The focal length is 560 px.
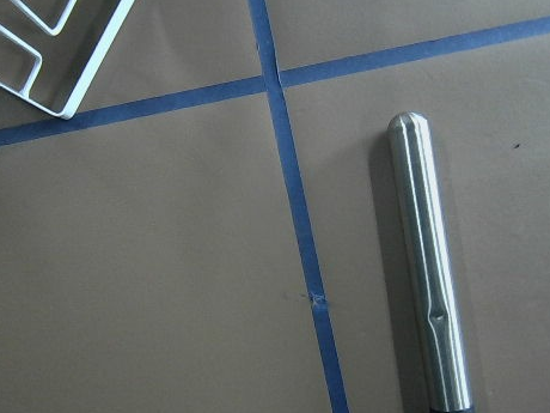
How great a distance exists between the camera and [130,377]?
1.097 ft

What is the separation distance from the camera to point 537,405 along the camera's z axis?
0.336m

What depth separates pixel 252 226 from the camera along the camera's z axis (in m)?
0.335

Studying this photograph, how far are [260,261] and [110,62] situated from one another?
14.7 centimetres

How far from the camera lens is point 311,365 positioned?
335 millimetres

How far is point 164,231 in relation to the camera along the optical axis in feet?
1.096

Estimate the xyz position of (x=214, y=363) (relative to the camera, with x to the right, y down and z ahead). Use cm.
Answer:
(-3.7, 9.5, 33.5)

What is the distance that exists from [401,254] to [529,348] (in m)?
0.098

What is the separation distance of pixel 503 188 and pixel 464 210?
0.027 metres

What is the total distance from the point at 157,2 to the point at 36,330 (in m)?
0.208

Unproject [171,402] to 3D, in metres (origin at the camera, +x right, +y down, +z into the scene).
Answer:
(-0.063, 0.119, 0.335)

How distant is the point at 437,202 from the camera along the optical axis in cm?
32.1

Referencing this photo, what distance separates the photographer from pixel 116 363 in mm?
334

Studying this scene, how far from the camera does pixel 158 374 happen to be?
1.097 feet

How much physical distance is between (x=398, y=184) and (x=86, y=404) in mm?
229

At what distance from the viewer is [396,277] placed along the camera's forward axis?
0.335 m

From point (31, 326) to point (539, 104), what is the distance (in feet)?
1.094

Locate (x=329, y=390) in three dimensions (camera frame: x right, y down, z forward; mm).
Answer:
(33, 112, 335)
